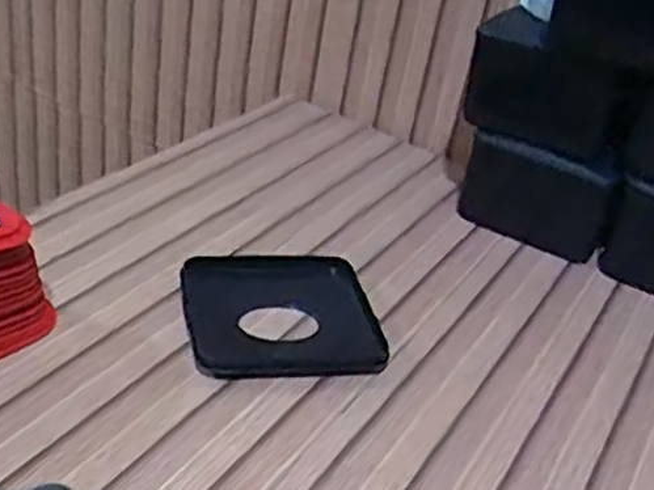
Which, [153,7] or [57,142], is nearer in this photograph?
[153,7]

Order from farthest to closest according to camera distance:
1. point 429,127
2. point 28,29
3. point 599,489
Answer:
point 28,29
point 429,127
point 599,489

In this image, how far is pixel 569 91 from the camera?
0.697 m

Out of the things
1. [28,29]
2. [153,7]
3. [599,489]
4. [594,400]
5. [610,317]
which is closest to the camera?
[599,489]

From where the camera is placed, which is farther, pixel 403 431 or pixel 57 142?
pixel 57 142

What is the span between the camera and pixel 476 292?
685mm

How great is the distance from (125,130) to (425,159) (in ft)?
1.392

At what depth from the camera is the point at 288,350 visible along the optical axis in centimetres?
56.1

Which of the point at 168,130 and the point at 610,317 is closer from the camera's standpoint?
the point at 610,317

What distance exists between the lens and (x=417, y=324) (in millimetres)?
618

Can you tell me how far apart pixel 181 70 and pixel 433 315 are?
1.682 ft

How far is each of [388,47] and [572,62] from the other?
23.0cm

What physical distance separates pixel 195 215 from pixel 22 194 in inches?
13.23

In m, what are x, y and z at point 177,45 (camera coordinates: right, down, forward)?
(-0.175, -0.234, 0.991)

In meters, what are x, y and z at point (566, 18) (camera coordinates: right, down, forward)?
(0.185, -0.174, 0.656)

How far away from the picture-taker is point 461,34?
0.823 m

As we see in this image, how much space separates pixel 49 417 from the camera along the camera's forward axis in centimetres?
48.5

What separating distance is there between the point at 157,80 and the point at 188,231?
7.47 inches

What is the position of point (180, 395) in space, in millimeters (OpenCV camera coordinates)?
(-88, 90, 506)

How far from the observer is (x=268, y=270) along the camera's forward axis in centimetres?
60.4

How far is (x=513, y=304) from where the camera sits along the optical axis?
2.215 feet

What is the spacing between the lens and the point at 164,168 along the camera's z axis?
1036 mm

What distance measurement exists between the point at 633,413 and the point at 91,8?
31.74 inches
